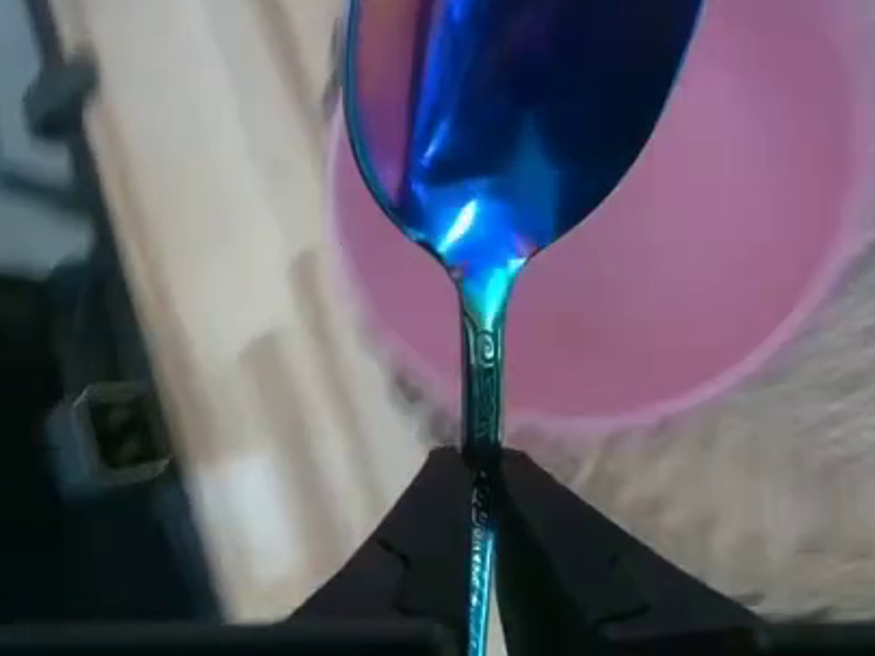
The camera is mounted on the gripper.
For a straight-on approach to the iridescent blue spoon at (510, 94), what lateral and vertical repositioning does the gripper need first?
0.2 centimeters to the right and 5.6 centimeters up
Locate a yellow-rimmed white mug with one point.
can't see any yellow-rimmed white mug
